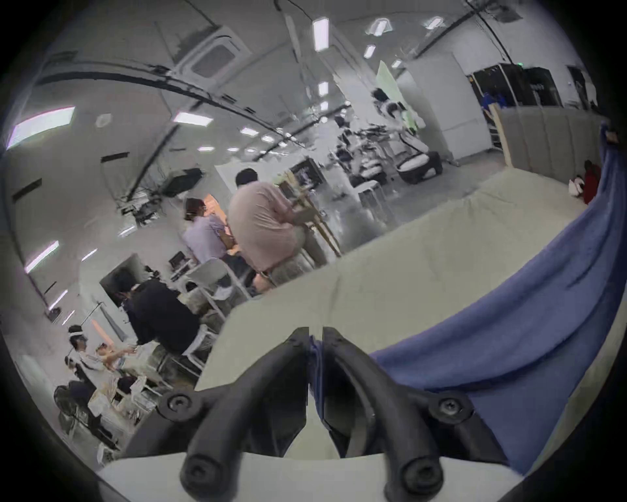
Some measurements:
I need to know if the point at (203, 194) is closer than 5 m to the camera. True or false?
False.
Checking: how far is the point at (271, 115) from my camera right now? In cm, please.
625.1 cm or so.
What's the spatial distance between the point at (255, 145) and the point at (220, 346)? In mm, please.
About 7991 mm apart.
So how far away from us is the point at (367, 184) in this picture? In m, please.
About 1.992 m from the camera.
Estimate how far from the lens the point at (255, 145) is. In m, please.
That's 6.765 m.
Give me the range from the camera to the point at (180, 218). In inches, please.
The point at (180, 218) sits about 235.0 in away.
